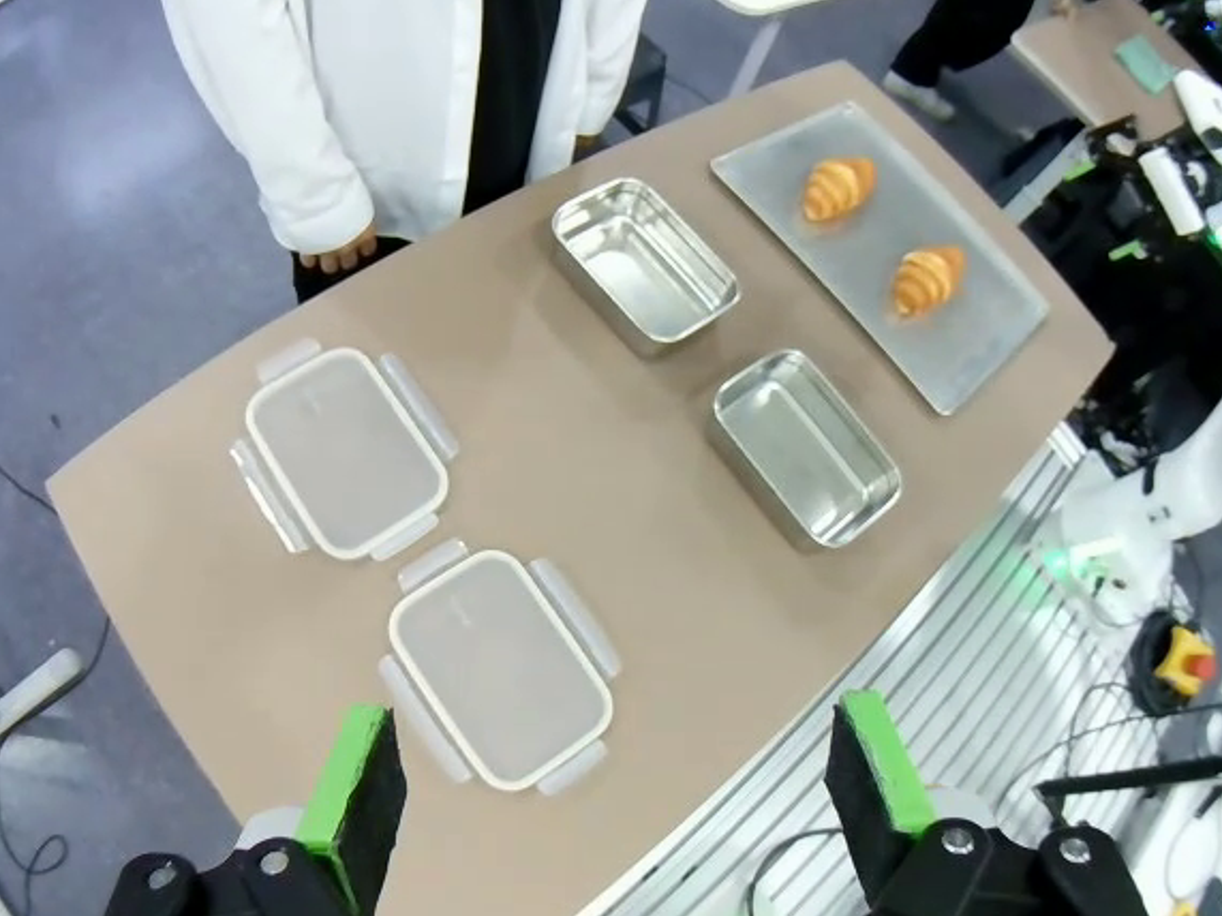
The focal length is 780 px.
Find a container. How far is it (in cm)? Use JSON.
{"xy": [632, 255], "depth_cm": 80.4}
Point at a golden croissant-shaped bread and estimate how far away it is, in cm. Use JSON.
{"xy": [842, 182], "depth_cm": 85.9}
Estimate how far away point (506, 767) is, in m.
0.612
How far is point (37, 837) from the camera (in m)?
1.200
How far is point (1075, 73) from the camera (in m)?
1.465
